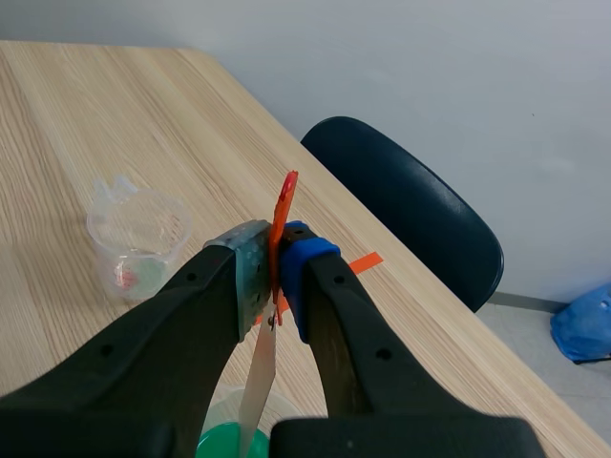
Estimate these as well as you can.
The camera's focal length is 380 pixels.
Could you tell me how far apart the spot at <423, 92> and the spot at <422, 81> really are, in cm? 3.0
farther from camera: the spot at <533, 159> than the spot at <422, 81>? yes
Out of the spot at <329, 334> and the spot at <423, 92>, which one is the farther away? spot at <423, 92>
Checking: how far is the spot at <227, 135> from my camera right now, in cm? 65.8
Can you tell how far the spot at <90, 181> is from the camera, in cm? 48.1
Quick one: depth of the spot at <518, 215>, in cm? 132.5
